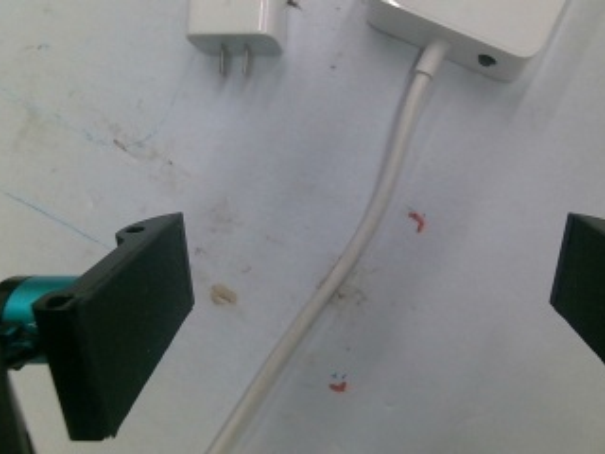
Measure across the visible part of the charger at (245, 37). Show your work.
True size ≈ 4.9 cm
Edges: (188, 37), (284, 37)
Apparent size = 284 - 188 = 96 px
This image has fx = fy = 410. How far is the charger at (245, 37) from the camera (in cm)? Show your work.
Depth = focal length · true size / apparent size = 410 · 4.9 / 96 = 20.9 cm
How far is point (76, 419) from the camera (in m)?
0.07
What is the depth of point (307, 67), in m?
0.22
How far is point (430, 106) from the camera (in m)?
0.21
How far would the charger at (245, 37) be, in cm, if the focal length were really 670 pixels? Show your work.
Depth = focal length · true size / apparent size = 670 · 4.9 / 96 = 34.2 cm
